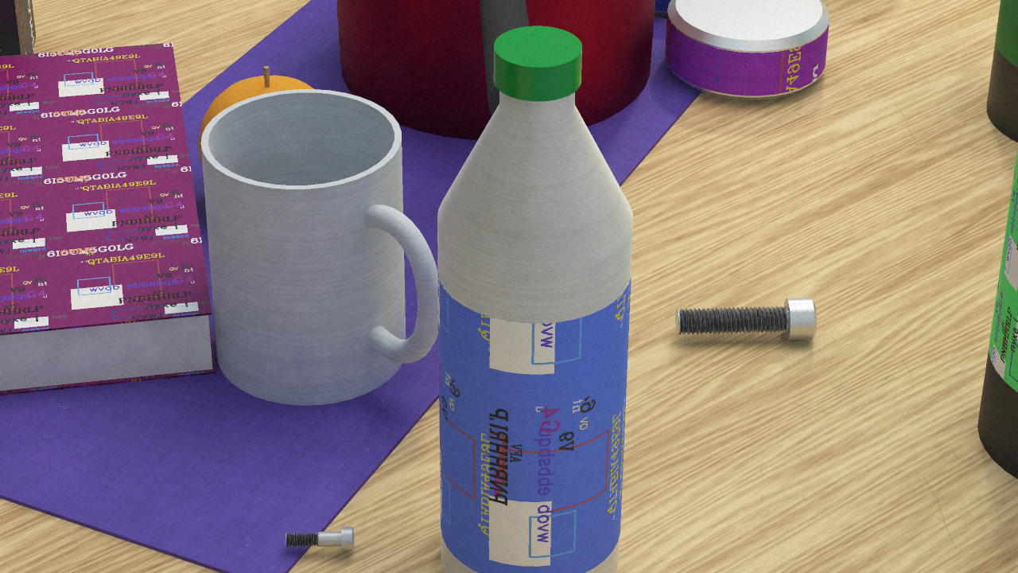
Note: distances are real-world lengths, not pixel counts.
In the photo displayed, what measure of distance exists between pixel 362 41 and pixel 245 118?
203 mm

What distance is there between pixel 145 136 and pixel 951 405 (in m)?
0.401

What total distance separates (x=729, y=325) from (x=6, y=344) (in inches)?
12.29

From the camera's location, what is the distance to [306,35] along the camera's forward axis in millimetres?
1279

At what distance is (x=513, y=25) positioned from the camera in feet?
3.446

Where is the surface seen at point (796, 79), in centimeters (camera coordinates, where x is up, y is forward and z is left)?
(10.7, 121.9, -14.9)

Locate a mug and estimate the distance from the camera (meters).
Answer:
[312, 247], 0.955 meters

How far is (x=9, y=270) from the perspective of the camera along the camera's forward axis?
1.026m

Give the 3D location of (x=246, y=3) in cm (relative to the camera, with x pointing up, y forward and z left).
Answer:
(15.8, 131.5, 14.6)

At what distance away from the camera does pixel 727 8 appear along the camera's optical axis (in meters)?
1.233

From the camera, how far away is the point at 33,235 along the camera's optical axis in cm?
104.9

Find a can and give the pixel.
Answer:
[747, 45]

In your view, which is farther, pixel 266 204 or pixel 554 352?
pixel 266 204

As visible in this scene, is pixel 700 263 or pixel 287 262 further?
pixel 700 263

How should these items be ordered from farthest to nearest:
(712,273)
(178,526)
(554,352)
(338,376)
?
(712,273)
(338,376)
(178,526)
(554,352)

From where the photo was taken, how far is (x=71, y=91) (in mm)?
1160

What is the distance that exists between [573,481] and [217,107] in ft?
1.077

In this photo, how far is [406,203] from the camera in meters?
1.135

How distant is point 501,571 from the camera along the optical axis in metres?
0.882
